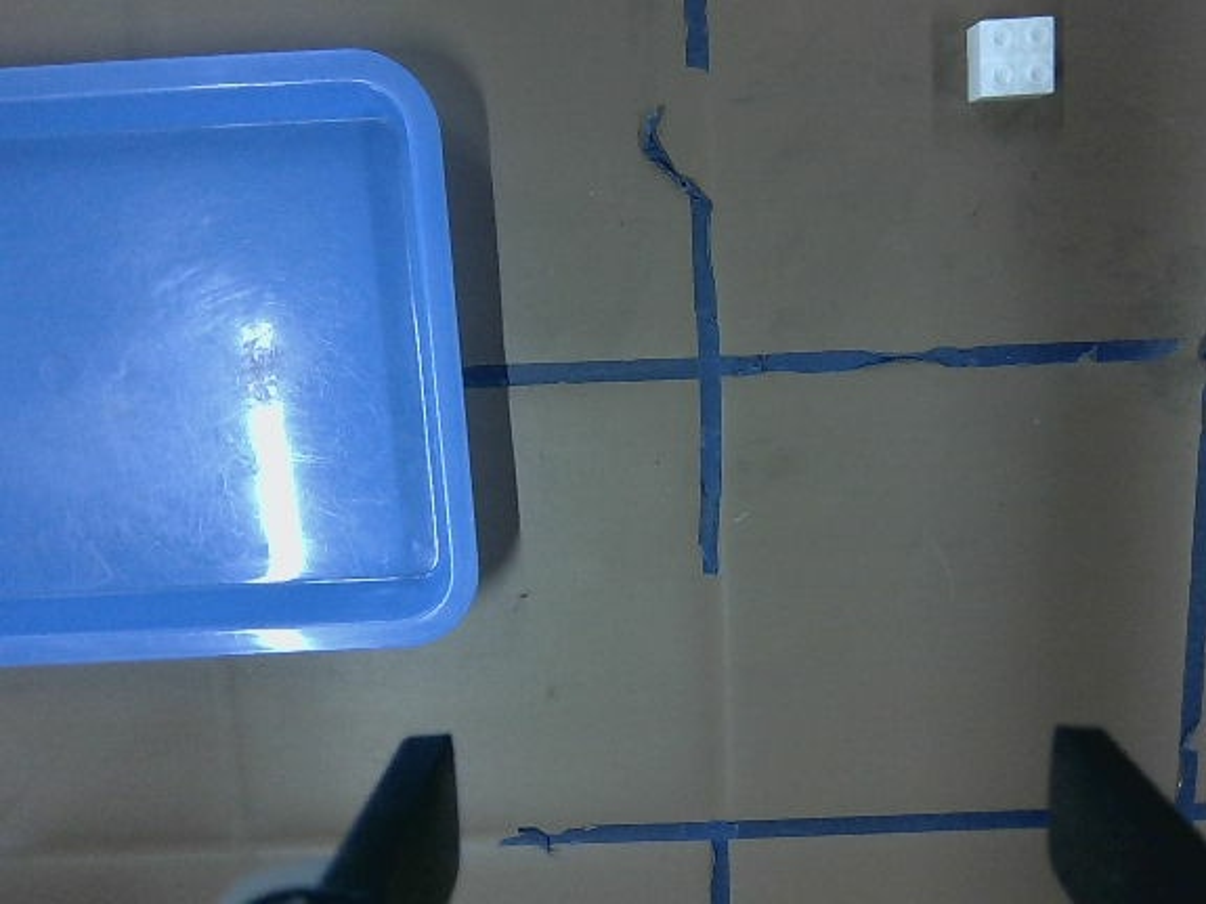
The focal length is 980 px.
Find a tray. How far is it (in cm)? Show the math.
Position in the image: (212, 359)
Endpoints: (211, 58), (241, 655)
Span in pixels = √((241 − 211)² + (655 − 58)²) = 598 px
Actual span ≈ 26.4 cm
Depth = focal length × actual span / span in pixels = 980 × 26.4 / 598 = 43.3 cm
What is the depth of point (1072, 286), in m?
0.45
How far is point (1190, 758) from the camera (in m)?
0.49
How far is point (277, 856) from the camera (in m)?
0.51
